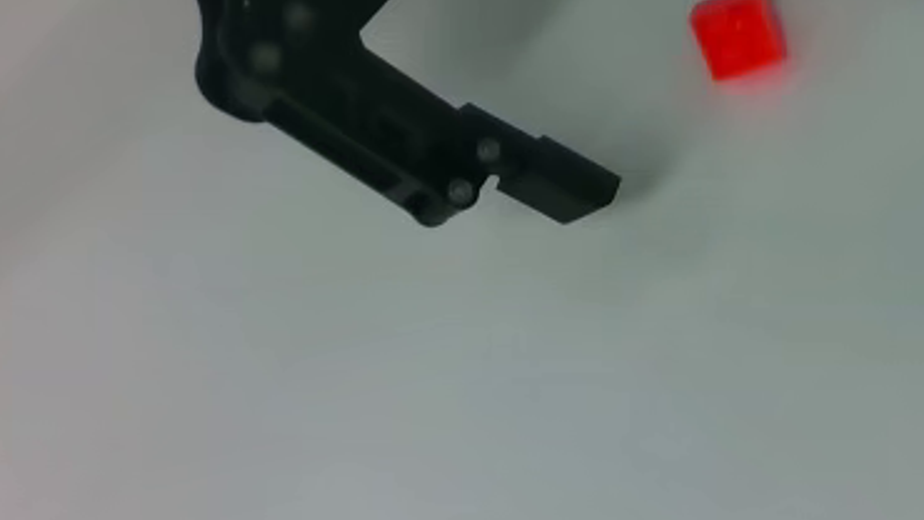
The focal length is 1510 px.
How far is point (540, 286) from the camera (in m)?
0.323
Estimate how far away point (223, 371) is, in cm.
35.1
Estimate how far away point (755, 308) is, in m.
0.297
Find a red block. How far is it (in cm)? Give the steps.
Location: (742, 33)
Edges: (703, 45), (777, 21)
Apparent size = sqrt((777 - 703)^2 + (45 - 21)^2) = 78 px
Actual size: about 1.6 cm
Distance = focal length * actual size / apparent size = 1510 * 1.6 / 78 = 31.0 cm
